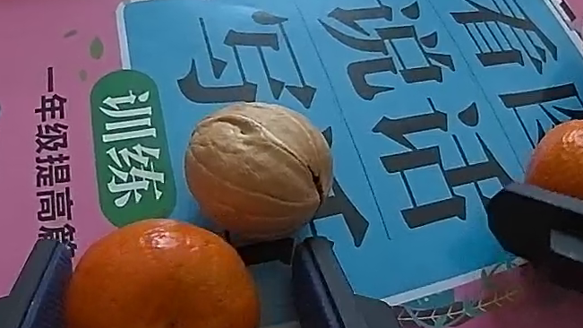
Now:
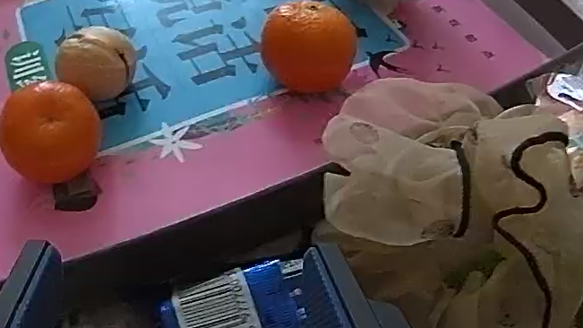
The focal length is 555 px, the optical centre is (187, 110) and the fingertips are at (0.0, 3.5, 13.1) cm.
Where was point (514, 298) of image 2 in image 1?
out of view
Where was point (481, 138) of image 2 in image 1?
out of view
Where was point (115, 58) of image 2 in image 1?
[305, 184]
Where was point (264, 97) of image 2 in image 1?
[502, 268]
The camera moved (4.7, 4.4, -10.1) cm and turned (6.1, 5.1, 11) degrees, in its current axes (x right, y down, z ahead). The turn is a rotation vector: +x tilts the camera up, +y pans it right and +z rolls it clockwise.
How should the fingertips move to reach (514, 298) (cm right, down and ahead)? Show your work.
Same point in image 1: out of view, so can't triangulate
Estimated depth ≈ 11.8 cm
Right of the camera ≈ 8.4 cm
Down from the camera ≈ 4.8 cm
Offset = (right, down, depth) - fingertips = (8.4, 4.8, 11.8) - (0.0, 3.5, 13.1) = (8.4, 1.3, -1.3) cm
Would closing now pinch that exact spot? no
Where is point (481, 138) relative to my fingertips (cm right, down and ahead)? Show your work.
Same point in image 1: out of view, so can't triangulate
Estimated depth ≈ 12.9 cm
Right of the camera ≈ 7.6 cm
Down from the camera ≈ 0.7 cm
Offset = (right, down, depth) - fingertips = (7.6, 0.7, 12.9) - (0.0, 3.5, 13.1) = (7.6, -2.8, -0.2) cm
Would closing now pinch that exact spot? no
